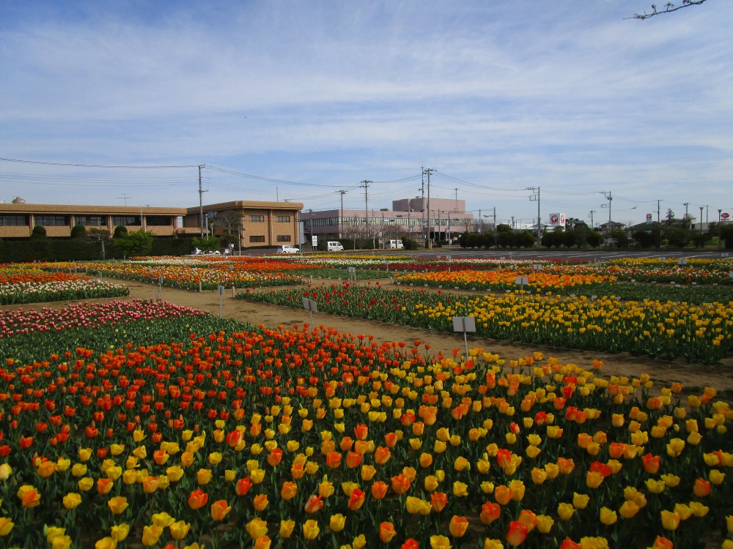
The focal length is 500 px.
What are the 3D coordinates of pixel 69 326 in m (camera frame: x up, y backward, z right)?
(-0.99, -9.41, -5.59)

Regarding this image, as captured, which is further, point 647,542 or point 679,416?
point 679,416

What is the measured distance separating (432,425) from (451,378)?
132 centimetres

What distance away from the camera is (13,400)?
505cm

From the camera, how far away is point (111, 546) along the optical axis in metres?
2.25

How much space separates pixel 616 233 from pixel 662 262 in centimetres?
3059

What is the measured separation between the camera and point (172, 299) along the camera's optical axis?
15.7 metres

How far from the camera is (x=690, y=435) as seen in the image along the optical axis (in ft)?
11.5

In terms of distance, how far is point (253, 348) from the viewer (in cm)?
712

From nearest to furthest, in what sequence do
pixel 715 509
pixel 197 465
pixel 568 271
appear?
pixel 715 509 < pixel 197 465 < pixel 568 271

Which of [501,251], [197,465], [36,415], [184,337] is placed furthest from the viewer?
[501,251]

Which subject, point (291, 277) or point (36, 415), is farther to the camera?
point (291, 277)

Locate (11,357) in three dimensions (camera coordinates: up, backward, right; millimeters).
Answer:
(-1053, -6324, -4493)

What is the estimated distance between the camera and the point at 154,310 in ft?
36.3

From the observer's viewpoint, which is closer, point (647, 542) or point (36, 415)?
point (647, 542)

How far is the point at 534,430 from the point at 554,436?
1.94 feet

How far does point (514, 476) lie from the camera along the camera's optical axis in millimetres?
3482

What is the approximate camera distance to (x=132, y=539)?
3.07 m

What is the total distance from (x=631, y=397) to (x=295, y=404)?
3295mm

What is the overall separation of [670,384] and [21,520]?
6253 mm

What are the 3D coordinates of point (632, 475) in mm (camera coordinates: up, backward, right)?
(-1313, -3262, 1739)

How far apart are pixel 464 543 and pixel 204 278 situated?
710 inches

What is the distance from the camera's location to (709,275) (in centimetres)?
1745
